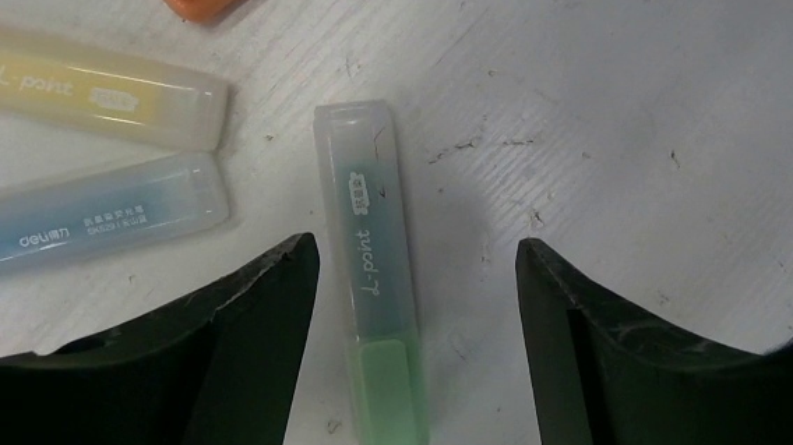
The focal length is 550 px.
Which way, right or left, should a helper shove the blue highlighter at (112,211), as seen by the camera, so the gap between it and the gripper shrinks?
Right

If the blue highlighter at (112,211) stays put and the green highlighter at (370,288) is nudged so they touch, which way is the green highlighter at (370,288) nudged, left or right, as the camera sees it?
Left

